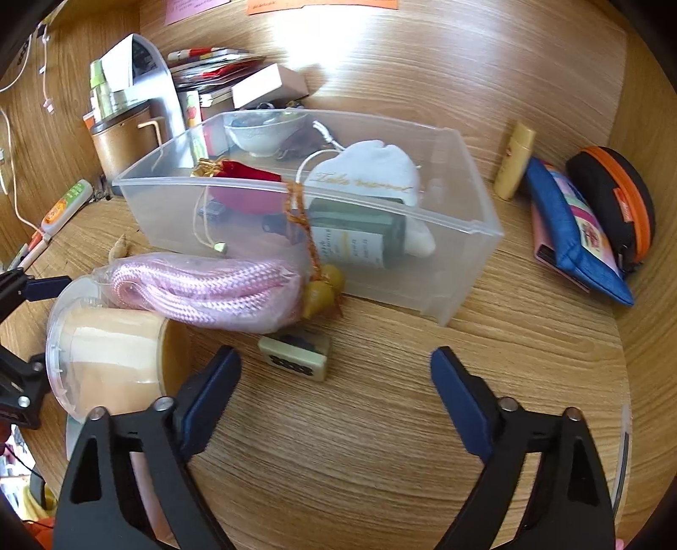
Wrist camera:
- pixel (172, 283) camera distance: 9.9 cm
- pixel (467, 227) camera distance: 9.9 cm
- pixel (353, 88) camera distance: 27.3 cm
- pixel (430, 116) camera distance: 27.0 cm
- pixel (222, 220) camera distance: 14.3 cm
